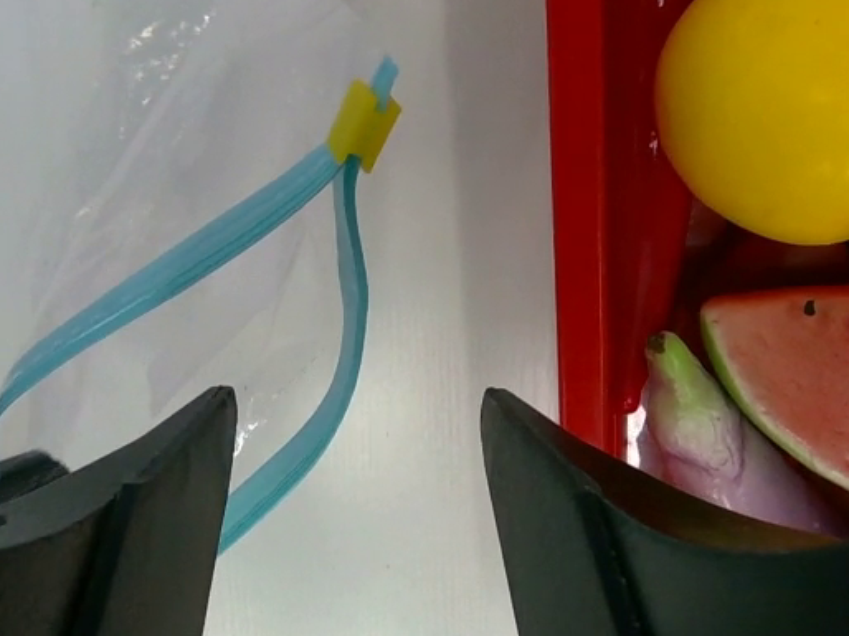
[request] After a quarter turn to the left, which edge would the yellow fruit at [770, 90] be closer to, the top or bottom?
[A] bottom [B] top
[reply] B
[request] As a diptych made by cutting this image in two, which panel shows the yellow fruit at [770, 90], left or right?
[A] left [B] right
[reply] B
